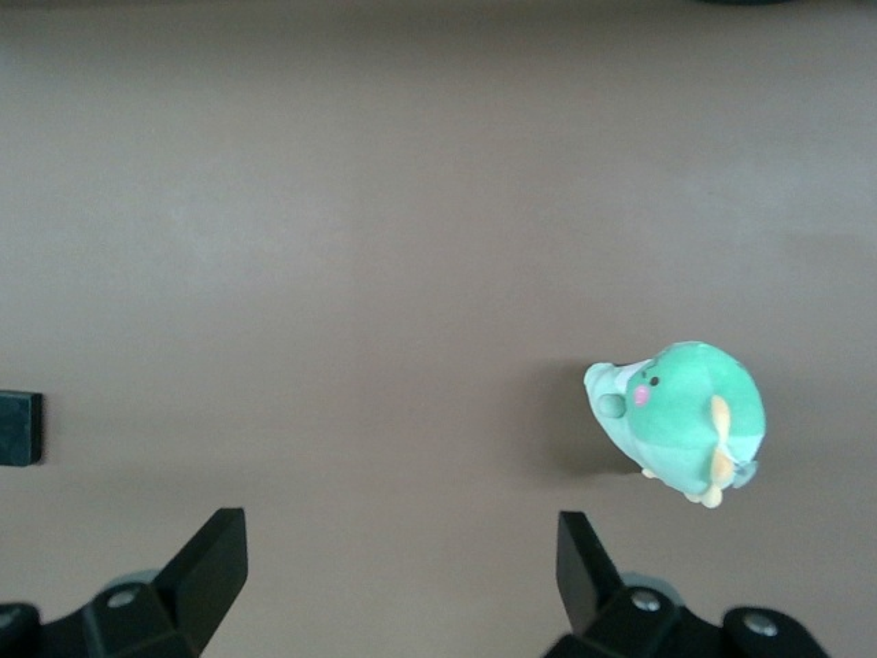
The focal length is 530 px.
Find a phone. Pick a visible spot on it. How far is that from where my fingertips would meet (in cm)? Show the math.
Where the fingertips would meet: pixel (406, 524), depth ≈ 16.4 cm
Phone: pixel (19, 427), depth ≈ 59.0 cm
Ahead = object depth - fingertip depth = 59.0 - 16.4 = 42.6 cm
Right of the fingertips ≈ -46.3 cm
Down from the fingertips ≈ 4.8 cm
Total distance = √(ahead² + right² + down²) = √(42.6² + (-46.3)² + 4.8²) = 63.1 cm
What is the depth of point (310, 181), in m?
0.57
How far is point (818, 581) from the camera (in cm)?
59.0
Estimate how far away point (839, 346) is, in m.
0.57
